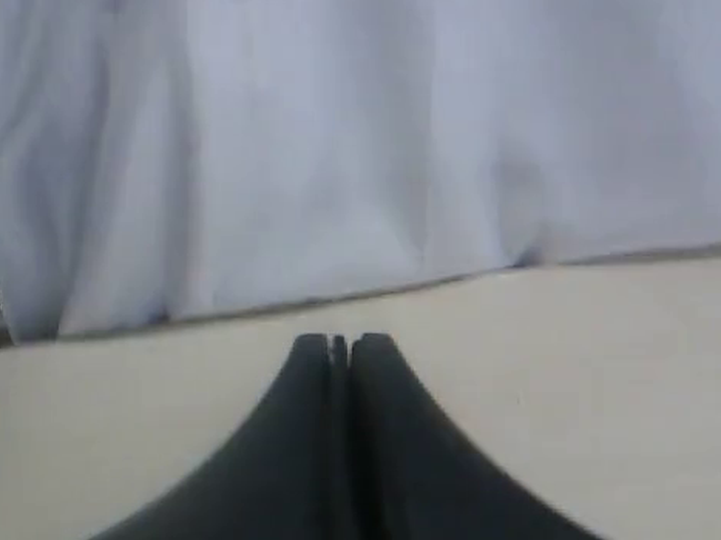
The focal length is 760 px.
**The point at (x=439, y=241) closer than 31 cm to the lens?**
No.

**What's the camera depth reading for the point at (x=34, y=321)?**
70.4 cm.

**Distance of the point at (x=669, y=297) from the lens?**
70.4 cm.

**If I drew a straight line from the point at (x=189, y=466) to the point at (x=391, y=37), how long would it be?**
36.6 cm.

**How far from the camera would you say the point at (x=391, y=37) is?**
60.7 cm.

